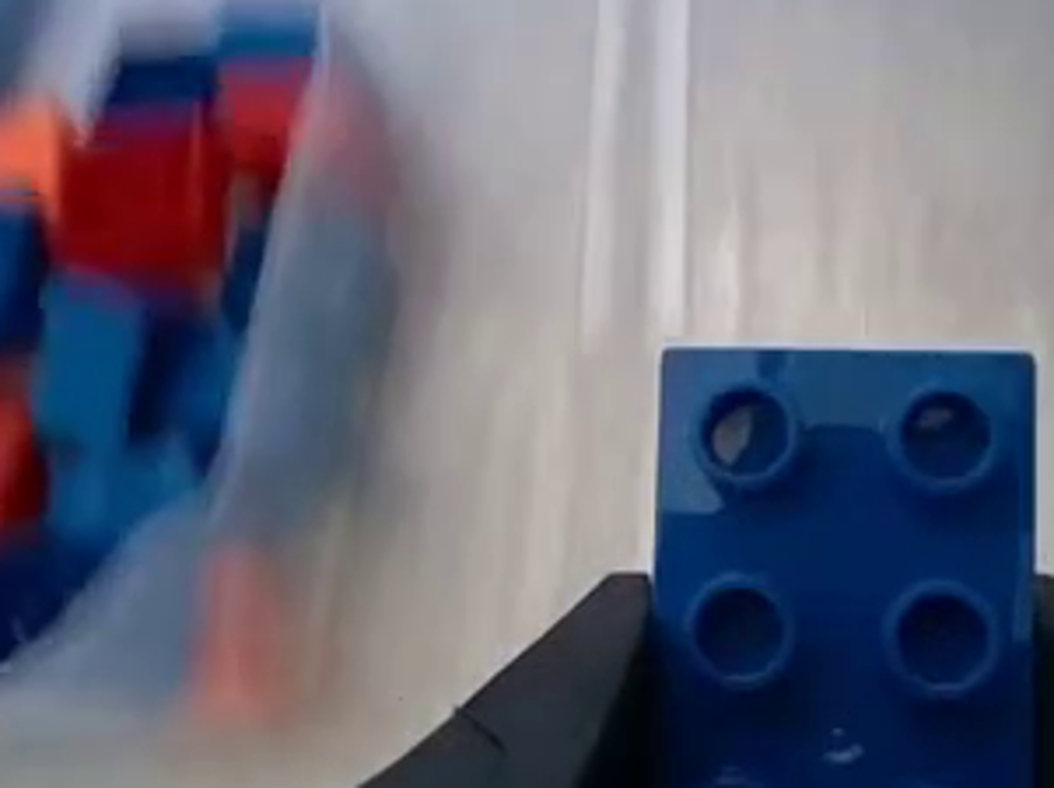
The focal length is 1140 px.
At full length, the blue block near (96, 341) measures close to 1.3 inches.
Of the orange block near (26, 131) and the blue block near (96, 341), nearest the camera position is the blue block.
